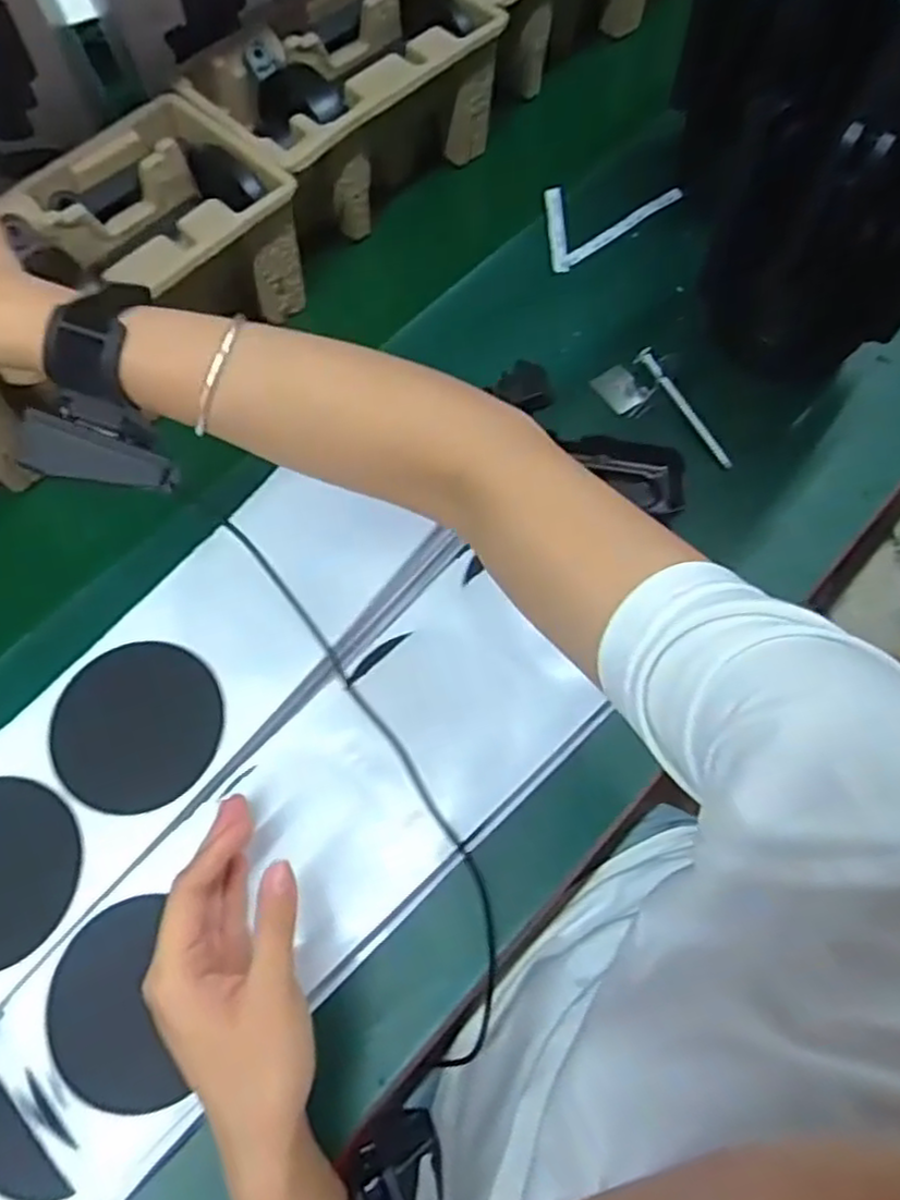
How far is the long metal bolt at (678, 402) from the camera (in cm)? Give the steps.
Opposite edges: (640, 352), (725, 469)
True size ≈ 10.2 cm
Size in pixels = √((725 − 640)² + (469 − 352)²) = 145 px
Focal length ≈ 760 px
Distance = focal length × true size / size in pixels = 760 × 10.2 / 145 = 53.5 cm
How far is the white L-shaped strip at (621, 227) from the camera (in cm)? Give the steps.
Opposite edges: (544, 211), (683, 196)
True size ≈ 11.4 cm
Size in pixels = √((683 − 544)² + (211 − 196)²) = 140 px
Distance = focal length × true size / size in pixels = 760 × 11.4 / 140 = 61.9 cm
